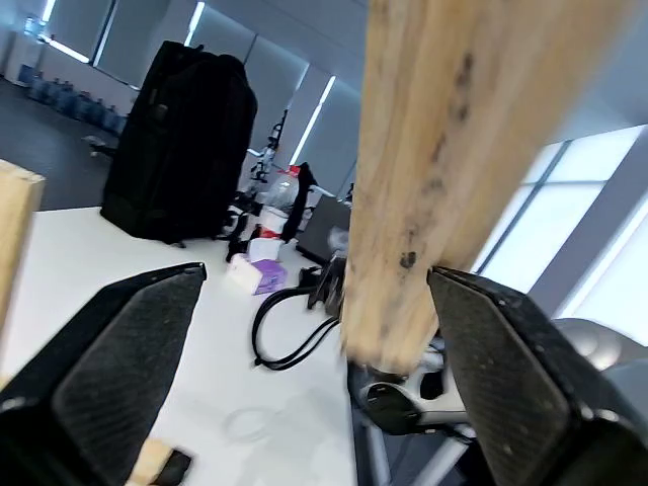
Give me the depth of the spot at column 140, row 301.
6.6 cm

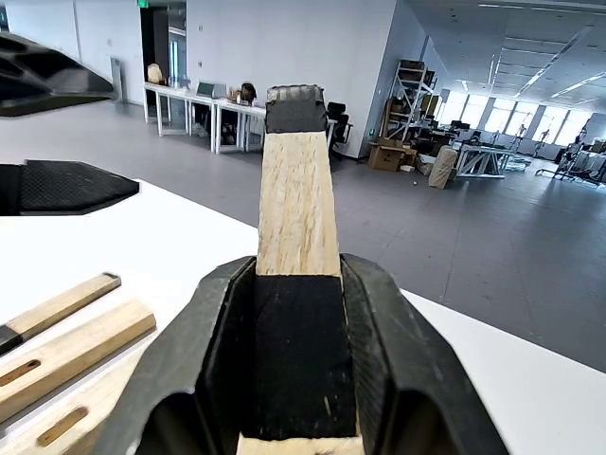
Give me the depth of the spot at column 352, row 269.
8.4 cm

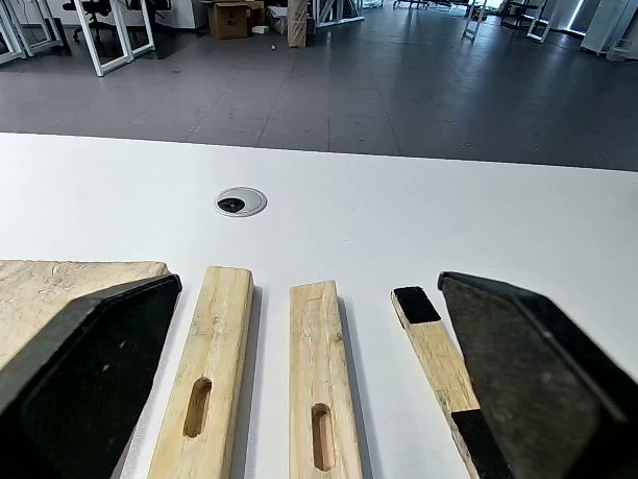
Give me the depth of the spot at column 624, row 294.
27.9 cm

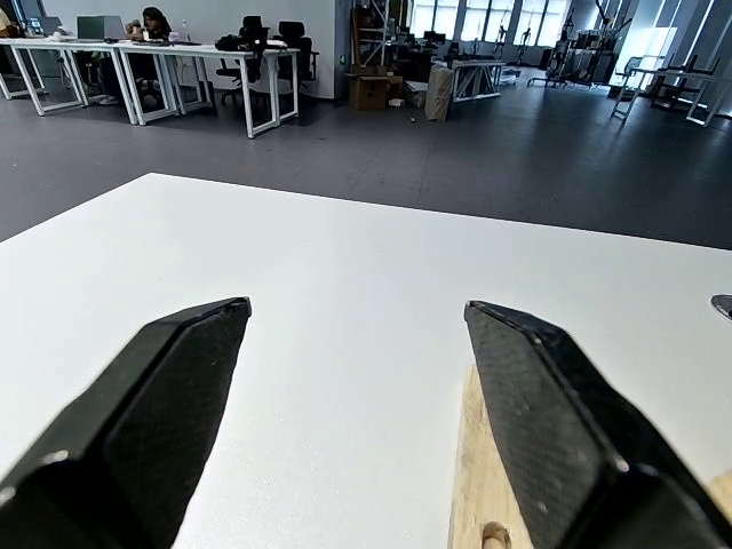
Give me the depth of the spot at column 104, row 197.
42.7 cm

